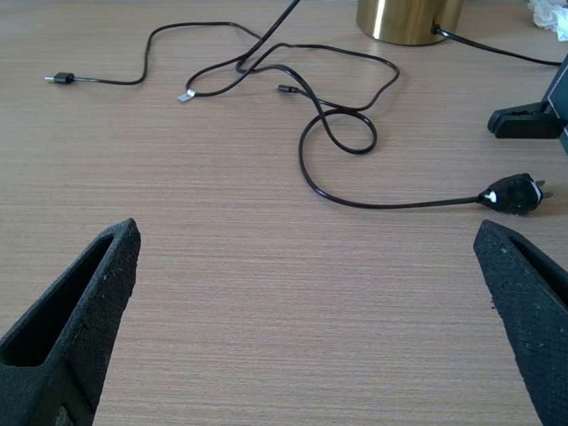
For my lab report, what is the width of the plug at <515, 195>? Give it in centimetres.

approximately 3.1 cm

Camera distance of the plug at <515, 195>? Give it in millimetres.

approximately 340 mm

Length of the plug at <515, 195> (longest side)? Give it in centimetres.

approximately 4.7 cm

